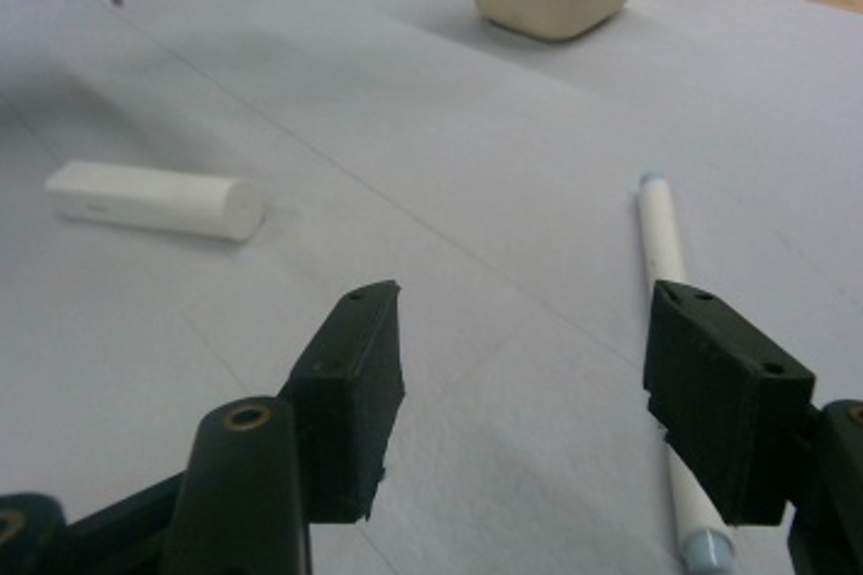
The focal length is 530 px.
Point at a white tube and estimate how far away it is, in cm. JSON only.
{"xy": [127, 196], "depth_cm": 20.9}
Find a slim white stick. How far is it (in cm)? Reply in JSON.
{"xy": [703, 529], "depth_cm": 12.6}
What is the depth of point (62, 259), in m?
0.22
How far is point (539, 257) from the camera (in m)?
0.20
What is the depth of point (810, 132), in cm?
24.4
